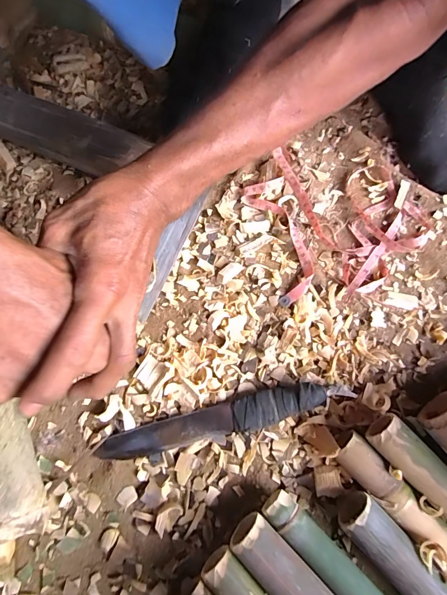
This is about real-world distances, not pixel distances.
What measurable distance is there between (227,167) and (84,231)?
11.8 cm

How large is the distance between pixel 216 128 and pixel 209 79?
0.621 ft

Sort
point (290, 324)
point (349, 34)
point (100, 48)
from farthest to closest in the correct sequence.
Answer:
point (100, 48)
point (290, 324)
point (349, 34)

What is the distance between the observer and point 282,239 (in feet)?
1.486

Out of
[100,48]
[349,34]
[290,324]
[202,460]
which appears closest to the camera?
[349,34]

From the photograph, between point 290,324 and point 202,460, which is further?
point 290,324

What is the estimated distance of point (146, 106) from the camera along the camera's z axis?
0.518 meters

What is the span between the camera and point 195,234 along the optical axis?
46.1cm

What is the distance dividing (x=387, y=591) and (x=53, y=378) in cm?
37.7

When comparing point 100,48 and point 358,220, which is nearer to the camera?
point 358,220

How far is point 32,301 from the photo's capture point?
0.208 m

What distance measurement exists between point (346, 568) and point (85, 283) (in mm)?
354

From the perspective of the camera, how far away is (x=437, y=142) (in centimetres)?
45.4

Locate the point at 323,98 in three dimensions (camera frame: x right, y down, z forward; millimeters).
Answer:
(74, -147, 261)

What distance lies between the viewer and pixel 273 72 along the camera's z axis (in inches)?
9.80

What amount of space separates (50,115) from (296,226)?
0.340 m

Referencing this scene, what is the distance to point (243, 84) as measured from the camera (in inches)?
10.01

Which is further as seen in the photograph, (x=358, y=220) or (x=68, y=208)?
(x=358, y=220)

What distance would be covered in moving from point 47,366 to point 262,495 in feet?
0.916

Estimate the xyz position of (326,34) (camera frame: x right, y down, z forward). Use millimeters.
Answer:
(69, -177, 237)

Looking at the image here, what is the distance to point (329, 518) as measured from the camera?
37.0cm

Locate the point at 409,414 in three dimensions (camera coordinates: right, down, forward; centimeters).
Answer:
(20.9, 13.2, 39.6)

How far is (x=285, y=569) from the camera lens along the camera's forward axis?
0.319m
